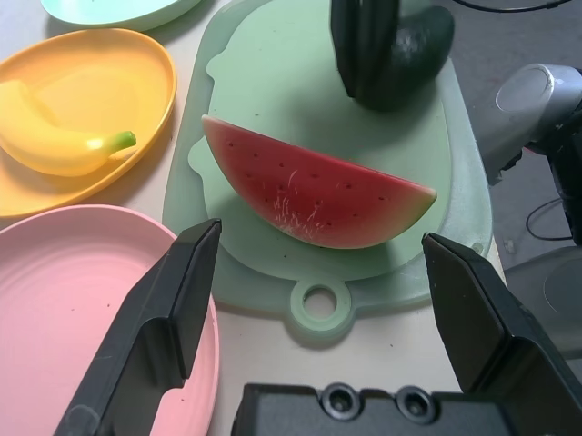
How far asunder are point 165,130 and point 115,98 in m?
0.065

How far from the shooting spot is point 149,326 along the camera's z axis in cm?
7.7

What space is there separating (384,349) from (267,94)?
0.193 metres

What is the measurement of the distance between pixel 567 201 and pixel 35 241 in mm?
475

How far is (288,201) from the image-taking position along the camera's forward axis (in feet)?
0.558

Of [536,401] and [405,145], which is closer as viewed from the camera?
[536,401]

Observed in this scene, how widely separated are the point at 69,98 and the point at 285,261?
0.243 meters

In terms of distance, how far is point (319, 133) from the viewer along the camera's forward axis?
243 millimetres

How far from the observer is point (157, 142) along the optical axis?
0.858ft

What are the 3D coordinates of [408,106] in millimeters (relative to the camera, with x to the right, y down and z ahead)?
(81, -77, 244)

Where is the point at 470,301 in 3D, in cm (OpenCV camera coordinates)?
(4.6, 2.1, 9.1)

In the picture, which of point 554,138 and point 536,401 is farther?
point 554,138

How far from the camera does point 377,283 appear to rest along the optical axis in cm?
18.5

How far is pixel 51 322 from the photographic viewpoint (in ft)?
0.639

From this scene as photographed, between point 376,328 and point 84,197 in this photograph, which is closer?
point 376,328

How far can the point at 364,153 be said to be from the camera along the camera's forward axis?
0.229 metres

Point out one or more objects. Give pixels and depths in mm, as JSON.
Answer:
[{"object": "avocado", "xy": [420, 37], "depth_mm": 219}]

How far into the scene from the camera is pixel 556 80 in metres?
0.402
